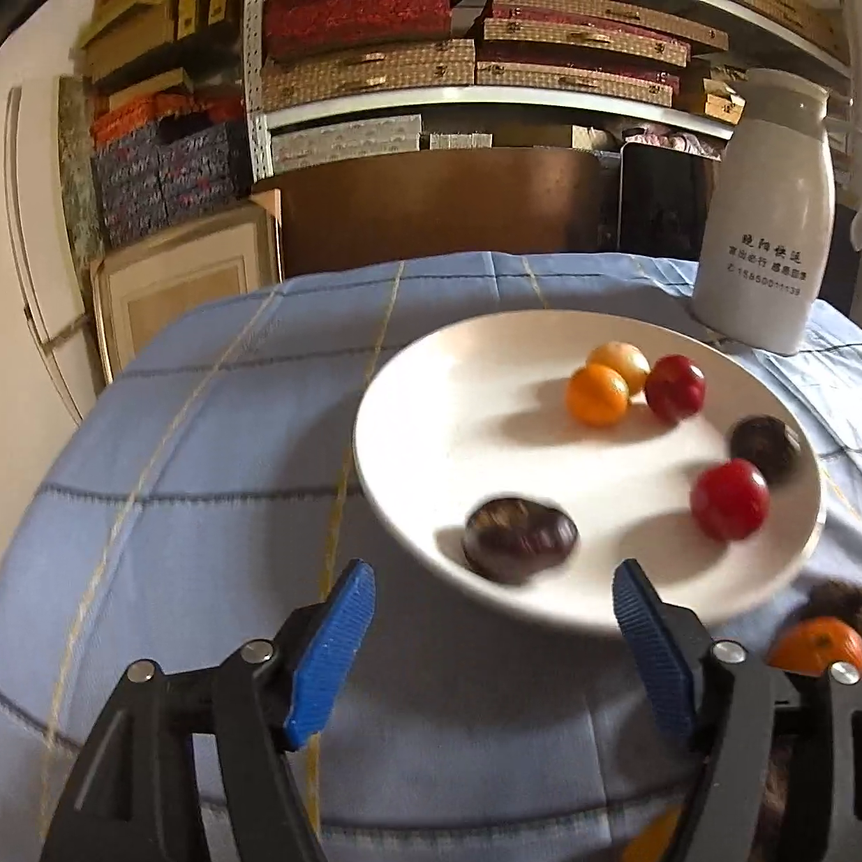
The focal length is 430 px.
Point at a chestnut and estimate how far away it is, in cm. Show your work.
Location: (516, 540)
Edge pixels: (466, 529), (570, 555)
Size in pixels = √((570 - 466)² + (555 - 529)²) = 107 px
True size ≈ 4.2 cm
Depth = focal length · true size / size in pixels = 430 · 4.2 / 107 = 16.9 cm
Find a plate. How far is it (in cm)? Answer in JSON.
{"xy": [465, 420], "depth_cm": 25.1}
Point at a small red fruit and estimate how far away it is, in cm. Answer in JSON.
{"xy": [674, 385], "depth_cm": 23.4}
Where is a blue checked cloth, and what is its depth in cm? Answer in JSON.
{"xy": [496, 757], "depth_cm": 12.5}
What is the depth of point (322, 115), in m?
0.730
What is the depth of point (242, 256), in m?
0.847
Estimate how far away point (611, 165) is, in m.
0.902
